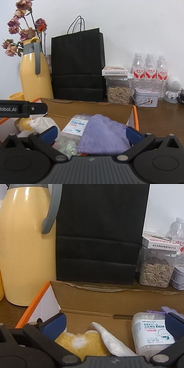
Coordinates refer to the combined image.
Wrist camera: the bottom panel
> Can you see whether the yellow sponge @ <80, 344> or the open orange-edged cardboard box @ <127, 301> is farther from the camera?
The open orange-edged cardboard box is further.
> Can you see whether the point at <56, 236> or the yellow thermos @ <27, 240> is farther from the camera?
The point at <56, 236> is further.
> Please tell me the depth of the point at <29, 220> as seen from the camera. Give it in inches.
Depth: 10.3 in.
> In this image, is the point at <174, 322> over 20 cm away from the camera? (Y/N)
N
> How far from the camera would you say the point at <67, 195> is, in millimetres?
Close to 374 mm.
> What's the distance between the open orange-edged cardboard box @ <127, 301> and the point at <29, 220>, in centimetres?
They're about 24.6 cm apart.
